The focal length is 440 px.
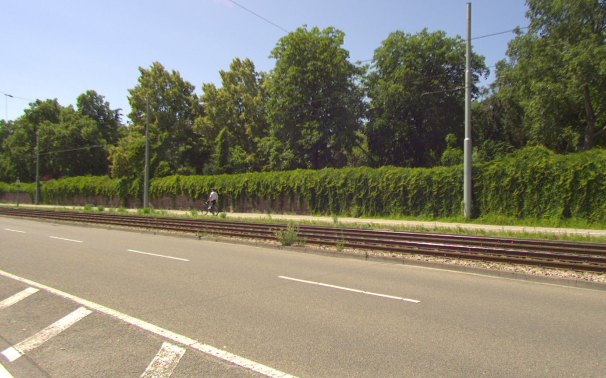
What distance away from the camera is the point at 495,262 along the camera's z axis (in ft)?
32.1

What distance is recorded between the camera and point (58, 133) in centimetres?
6371

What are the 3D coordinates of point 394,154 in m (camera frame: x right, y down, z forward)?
(7.89, -2.92, 37.26)

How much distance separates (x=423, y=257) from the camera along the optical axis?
1083cm

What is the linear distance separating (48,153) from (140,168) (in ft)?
100

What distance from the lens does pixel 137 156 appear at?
43885 millimetres

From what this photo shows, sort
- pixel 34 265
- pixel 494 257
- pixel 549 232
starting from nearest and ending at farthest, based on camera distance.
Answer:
pixel 34 265
pixel 494 257
pixel 549 232

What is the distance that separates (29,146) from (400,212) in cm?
7046

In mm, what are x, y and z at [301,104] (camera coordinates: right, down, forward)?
(-78, -6152, 32612)

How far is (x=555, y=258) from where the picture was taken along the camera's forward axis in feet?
34.2

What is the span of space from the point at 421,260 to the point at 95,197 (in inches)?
1912

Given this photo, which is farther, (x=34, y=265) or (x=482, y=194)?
(x=482, y=194)

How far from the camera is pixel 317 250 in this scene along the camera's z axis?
11.6 m

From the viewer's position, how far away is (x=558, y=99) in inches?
839

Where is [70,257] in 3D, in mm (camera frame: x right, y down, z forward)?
(-5690, 1621, 11034)

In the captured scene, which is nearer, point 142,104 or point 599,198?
point 599,198

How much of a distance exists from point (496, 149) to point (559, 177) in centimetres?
2233

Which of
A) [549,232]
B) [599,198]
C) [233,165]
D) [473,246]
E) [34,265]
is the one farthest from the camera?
[233,165]

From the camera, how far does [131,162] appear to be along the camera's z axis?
43.8 meters

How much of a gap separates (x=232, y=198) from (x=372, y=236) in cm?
1968

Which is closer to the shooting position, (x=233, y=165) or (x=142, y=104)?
(x=233, y=165)

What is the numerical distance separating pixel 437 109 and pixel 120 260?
27220 mm

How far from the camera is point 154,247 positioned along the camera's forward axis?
42.9 feet
